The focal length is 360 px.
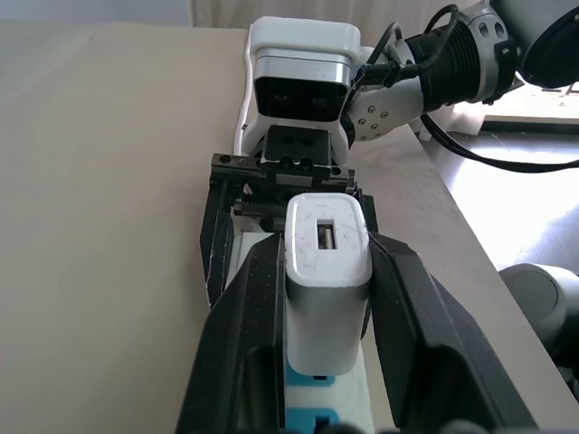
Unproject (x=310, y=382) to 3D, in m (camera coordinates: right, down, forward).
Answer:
(0.007, 0.051, 0.110)

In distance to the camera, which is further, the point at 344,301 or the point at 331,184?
the point at 331,184

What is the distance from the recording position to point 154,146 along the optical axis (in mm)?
298

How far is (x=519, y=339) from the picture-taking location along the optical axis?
180 mm

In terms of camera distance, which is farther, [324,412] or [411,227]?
[411,227]

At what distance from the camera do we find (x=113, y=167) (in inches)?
10.74

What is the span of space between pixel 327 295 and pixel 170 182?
206 mm

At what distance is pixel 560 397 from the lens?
0.158 meters

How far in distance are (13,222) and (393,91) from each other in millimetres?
263

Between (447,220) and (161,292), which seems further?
(447,220)

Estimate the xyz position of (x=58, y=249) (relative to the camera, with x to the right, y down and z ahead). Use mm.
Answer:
(-137, 17, 209)

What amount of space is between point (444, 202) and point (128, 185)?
0.232 m

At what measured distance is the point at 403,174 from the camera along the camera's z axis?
288 mm

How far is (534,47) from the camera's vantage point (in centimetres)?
22.0

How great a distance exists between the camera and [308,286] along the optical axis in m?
0.085

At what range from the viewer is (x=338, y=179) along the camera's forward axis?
183 mm

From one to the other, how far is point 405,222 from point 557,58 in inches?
5.47

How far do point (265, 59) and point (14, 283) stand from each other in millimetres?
178

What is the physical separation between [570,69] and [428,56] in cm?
8.8

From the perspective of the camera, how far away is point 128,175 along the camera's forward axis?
0.266 m

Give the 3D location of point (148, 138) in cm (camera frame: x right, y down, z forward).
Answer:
(-12.2, -7.1, 30.7)

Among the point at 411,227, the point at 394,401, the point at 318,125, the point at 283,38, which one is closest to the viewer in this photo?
the point at 394,401

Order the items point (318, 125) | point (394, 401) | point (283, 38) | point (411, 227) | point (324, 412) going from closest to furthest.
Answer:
point (394, 401) → point (324, 412) → point (283, 38) → point (318, 125) → point (411, 227)
